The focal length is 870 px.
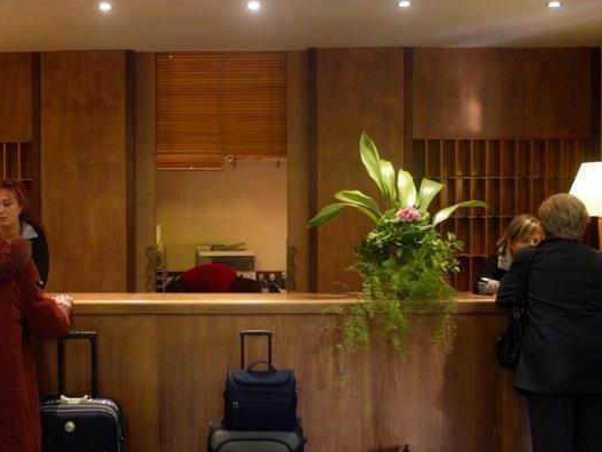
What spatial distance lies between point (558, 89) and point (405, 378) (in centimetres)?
322

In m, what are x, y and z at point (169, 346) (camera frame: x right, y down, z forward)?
(-0.62, 0.56, 4.01)

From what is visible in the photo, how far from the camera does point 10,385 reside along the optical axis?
10.8 feet

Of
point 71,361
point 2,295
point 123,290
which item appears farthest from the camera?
point 123,290

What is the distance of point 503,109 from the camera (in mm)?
6465

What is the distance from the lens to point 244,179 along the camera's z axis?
28.4 feet

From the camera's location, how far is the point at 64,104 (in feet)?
20.5

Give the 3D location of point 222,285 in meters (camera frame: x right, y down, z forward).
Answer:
(-0.49, 0.37, 5.39)

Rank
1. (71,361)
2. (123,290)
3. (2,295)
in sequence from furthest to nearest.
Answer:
(123,290), (71,361), (2,295)

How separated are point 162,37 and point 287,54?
1.13m

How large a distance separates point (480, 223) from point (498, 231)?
144 millimetres

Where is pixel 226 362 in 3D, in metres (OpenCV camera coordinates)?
(-0.35, 0.64, 4.02)

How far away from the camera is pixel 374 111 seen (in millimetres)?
6375

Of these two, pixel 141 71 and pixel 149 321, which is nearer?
pixel 149 321

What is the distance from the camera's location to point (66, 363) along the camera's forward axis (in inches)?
157

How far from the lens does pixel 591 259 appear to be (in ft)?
11.9

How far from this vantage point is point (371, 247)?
4029mm

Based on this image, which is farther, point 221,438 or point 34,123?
point 34,123

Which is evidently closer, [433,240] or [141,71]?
[433,240]

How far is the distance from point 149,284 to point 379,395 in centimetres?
269

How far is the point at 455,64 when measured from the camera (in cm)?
642

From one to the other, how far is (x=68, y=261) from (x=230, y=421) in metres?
2.99

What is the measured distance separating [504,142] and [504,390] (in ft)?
9.47
